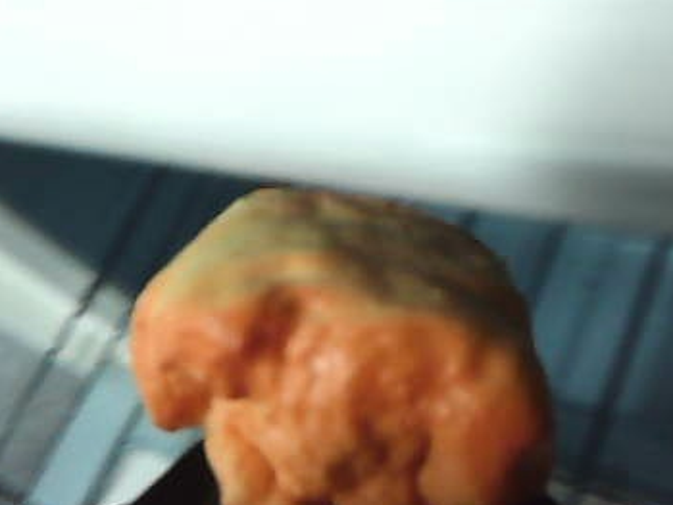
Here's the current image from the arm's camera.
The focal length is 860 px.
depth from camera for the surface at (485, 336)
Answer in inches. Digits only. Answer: 3.3
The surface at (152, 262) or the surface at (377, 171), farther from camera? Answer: surface at (152, 262)
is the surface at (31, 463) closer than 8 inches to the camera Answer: No
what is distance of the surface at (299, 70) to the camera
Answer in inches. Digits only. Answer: 3.1
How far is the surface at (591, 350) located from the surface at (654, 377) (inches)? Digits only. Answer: 0.7
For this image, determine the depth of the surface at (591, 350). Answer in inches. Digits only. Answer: 9.2
